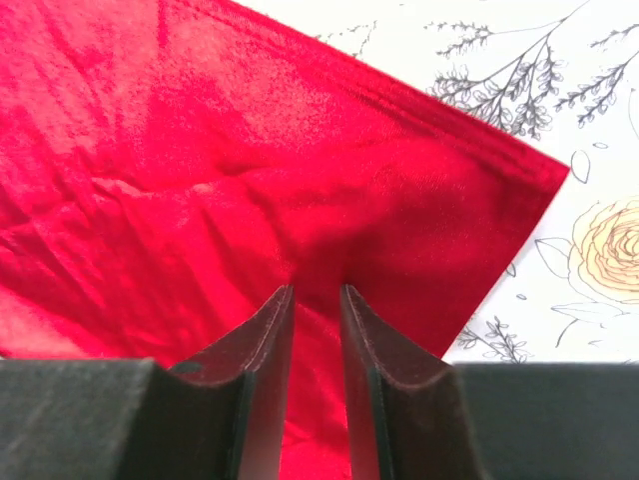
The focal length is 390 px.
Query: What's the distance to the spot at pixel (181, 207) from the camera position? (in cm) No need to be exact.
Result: 16 centimetres
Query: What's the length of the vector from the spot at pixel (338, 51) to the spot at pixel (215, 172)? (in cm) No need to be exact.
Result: 6 centimetres
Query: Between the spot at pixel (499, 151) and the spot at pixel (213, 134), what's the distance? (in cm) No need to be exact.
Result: 10 centimetres
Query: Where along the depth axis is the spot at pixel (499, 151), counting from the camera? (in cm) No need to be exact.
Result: 12 centimetres
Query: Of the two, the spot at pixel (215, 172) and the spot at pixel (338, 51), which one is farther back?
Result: The spot at pixel (215, 172)
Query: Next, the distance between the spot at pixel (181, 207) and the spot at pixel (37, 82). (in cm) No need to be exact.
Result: 8 centimetres
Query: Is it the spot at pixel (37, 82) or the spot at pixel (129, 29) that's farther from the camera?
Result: The spot at pixel (37, 82)
